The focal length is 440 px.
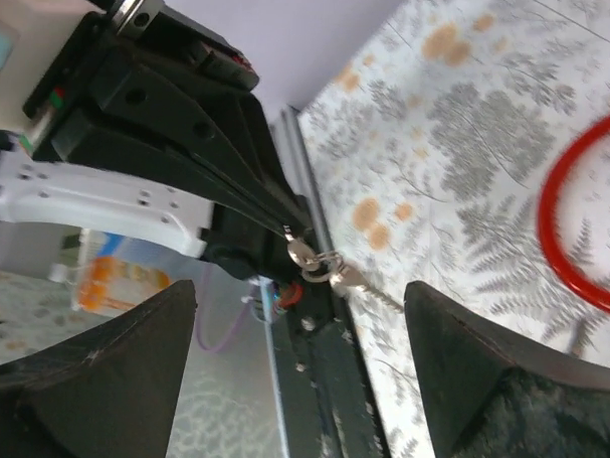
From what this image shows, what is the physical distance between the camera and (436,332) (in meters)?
0.113

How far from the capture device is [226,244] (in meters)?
0.452

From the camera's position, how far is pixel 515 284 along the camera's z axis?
1.135 feet

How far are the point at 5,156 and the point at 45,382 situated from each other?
41.1 centimetres

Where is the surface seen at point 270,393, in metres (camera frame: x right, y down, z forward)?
(-0.041, 0.196, 0.518)

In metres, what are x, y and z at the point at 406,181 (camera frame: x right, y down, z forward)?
(0.110, -0.051, 0.474)

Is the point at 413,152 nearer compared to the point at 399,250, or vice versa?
the point at 399,250

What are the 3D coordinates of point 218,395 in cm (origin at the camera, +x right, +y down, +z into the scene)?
(-12.0, 23.0, 59.8)

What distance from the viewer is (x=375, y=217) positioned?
0.491 meters

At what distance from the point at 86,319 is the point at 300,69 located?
200.5cm

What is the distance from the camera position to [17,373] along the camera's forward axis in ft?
0.223

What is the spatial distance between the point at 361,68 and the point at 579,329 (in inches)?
17.55

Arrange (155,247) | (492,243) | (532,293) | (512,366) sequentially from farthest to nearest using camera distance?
1. (155,247)
2. (492,243)
3. (532,293)
4. (512,366)

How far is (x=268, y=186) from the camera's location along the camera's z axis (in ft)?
0.716

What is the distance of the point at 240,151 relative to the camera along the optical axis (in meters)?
0.218

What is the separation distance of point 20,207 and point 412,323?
39.1 cm

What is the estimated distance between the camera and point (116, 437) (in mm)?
86

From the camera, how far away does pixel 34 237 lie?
228.1 centimetres

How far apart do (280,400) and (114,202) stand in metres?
0.284

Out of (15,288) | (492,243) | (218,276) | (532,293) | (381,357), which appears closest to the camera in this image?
(532,293)

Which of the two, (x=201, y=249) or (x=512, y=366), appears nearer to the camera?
(x=512, y=366)

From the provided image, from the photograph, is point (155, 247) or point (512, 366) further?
point (155, 247)

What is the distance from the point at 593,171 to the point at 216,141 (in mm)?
295
